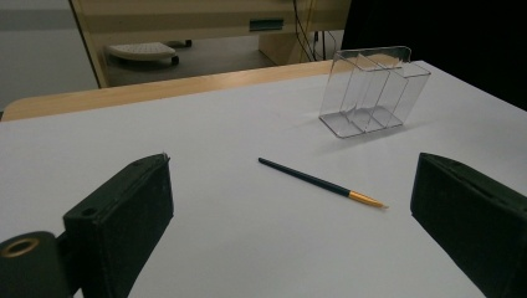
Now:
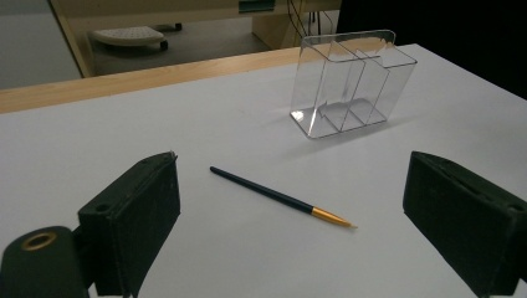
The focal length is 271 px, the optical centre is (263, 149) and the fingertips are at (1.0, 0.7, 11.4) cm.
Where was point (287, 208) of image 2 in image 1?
[326, 191]
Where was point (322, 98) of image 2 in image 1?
[349, 104]
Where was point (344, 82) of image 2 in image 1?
[371, 89]
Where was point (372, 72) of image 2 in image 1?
[394, 81]
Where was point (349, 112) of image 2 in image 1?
[371, 117]
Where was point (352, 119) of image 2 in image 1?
[374, 123]
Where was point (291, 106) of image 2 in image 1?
[320, 110]
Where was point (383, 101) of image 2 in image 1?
[400, 107]
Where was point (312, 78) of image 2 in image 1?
[340, 87]
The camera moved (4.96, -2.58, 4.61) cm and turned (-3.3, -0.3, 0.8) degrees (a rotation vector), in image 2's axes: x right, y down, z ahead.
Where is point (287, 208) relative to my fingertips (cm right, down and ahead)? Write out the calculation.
Same point in image 1: (326, 191)
Lens distortion: small
Corrected for the turn = (326, 191) rotated by (3.3, 0.3, -0.8) degrees = (328, 174)
Disparity in x = 328 - 287 = 41 px
Pixels from centre = 328 - 263 = 65 px
Depth = (focal length · move right - pixels from centre · move ahead) / disparity = (271 · 4.96 - 65 · 4.61) / 41 = (1344.16 - 299.65) / 41 = 1044.51 / 41 = 25.5 cm
Right of the camera = (x - centre x) · depth / focal length = (287 - 263) · 25.5 / 271 = 2.3 cm
Down from the camera = (y - centre y) · depth / focal length = (208 - 149) · 25.5 / 271 = 5.6 cm
Offset = (right, down, depth) - fingertips = (2.3, 5.6, 25.5) - (1.0, 0.7, 11.4) = (1.3, 4.9, 14.1) cm
Is that point where the fingertips would close? no
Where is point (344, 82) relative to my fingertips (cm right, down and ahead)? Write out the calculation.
Same point in image 1: (371, 89)
Lens distortion: small
Corrected for the turn = (371, 89) rotated by (3.3, 0.3, -0.8) degrees = (373, 71)
Disparity in x = 373 - 344 = 29 px
Pixels from centre = 373 - 263 = 110 px
Depth = (focal length · move right - pixels from centre · move ahead) / disparity = (271 · 4.96 - 110 · 4.61) / 29 = (1344.16 - 507.1) / 29 = 837.06 / 29 = 28.9 cm
Right of the camera = (x - centre x) · depth / focal length = (344 - 263) · 28.9 / 271 = 8.6 cm
Down from the camera = (y - centre y) · depth / focal length = (82 - 149) · 28.9 / 271 = -7.1 cm
Offset = (right, down, depth) - fingertips = (8.6, -7.1, 28.9) - (1.0, 0.7, 11.4) = (7.6, -7.8, 17.5) cm
Is that point where the fingertips would close? no
